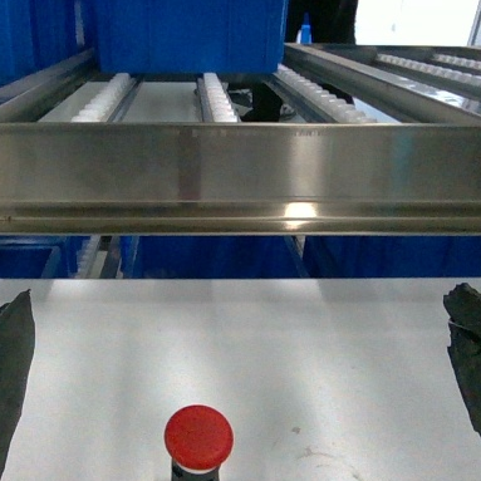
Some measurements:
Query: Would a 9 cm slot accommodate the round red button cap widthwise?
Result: yes
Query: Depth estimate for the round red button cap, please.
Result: 28.8 cm
